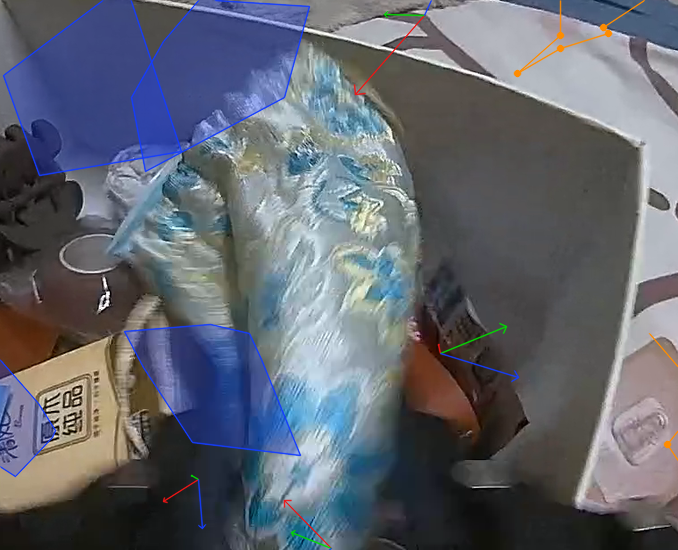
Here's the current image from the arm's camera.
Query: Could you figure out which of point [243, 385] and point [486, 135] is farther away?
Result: Point [486, 135]
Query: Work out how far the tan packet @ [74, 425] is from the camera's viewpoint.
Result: Roughly 13.8 centimeters
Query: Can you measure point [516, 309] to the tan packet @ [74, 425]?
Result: Roughly 14.6 centimeters
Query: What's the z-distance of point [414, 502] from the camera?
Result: Roughly 7.8 centimeters
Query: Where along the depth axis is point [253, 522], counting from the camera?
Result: Roughly 8.8 centimeters
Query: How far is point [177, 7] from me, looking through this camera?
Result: Roughly 16.0 centimeters
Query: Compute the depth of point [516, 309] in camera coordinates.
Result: Roughly 18.4 centimeters
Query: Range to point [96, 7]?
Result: Roughly 17.4 centimeters
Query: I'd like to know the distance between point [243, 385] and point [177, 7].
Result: Roughly 12.7 centimeters
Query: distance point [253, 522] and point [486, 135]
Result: Roughly 11.9 centimeters
